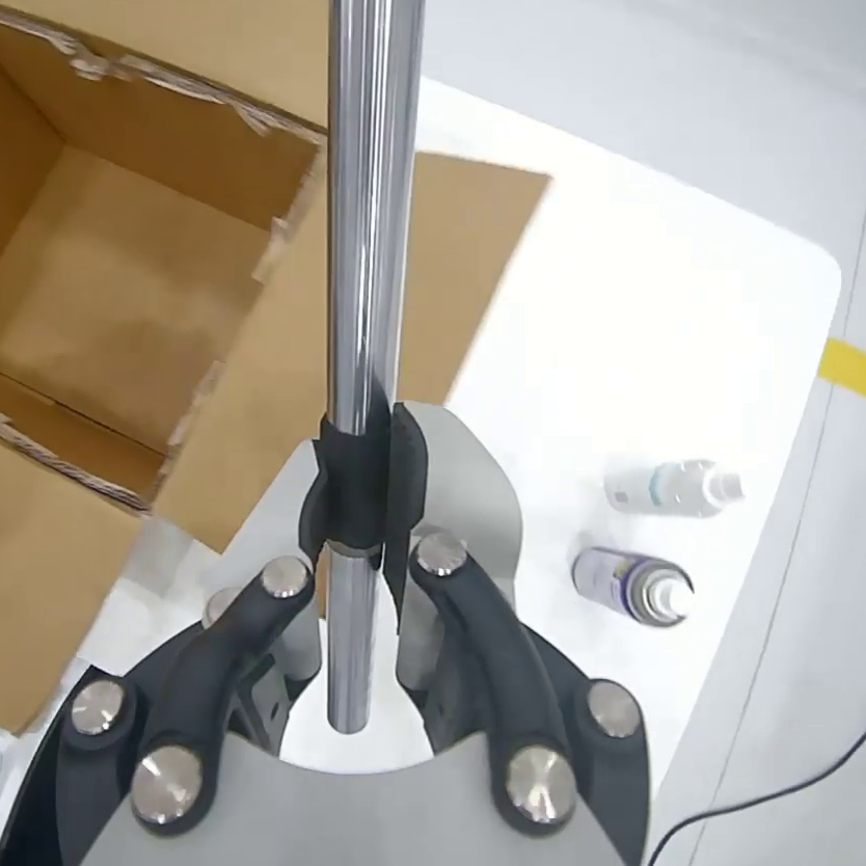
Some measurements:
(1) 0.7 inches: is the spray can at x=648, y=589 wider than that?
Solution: yes
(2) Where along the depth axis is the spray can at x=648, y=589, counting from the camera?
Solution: 31 centimetres
